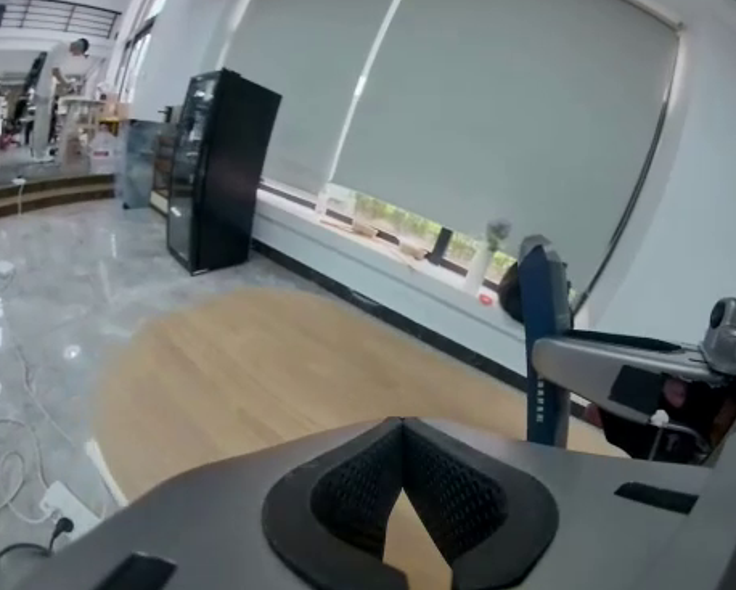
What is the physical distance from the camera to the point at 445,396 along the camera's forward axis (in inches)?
15.00

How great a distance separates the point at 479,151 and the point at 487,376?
1239 mm

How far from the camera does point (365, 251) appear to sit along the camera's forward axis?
1.33m

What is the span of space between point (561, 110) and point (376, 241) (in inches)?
50.29

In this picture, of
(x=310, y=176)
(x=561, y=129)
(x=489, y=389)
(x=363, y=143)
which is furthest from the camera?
(x=310, y=176)

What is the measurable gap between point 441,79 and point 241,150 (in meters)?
1.14

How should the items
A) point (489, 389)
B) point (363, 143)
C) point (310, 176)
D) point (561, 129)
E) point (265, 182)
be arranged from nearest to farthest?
point (489, 389) < point (561, 129) < point (363, 143) < point (310, 176) < point (265, 182)

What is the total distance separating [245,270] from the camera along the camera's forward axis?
1449mm

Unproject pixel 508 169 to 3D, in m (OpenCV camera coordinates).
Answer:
(0.722, -0.668, 1.066)

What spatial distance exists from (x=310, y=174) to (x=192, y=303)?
1.11m

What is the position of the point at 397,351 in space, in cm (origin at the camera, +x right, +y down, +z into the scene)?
(5.6, 10.9, 45.7)

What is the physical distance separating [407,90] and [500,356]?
5.243ft

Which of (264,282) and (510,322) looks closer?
(510,322)

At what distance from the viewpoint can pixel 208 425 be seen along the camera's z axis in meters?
0.23

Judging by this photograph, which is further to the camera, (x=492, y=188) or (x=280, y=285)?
(x=280, y=285)

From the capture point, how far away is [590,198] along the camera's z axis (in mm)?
911

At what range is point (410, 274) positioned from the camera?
1.26 metres

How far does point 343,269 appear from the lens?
1.44 m

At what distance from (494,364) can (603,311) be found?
0.64 metres

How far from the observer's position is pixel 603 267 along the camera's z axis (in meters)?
0.97

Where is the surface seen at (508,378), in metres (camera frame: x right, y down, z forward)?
(0.771, 0.468, 1.170)

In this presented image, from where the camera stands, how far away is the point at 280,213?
1.52m
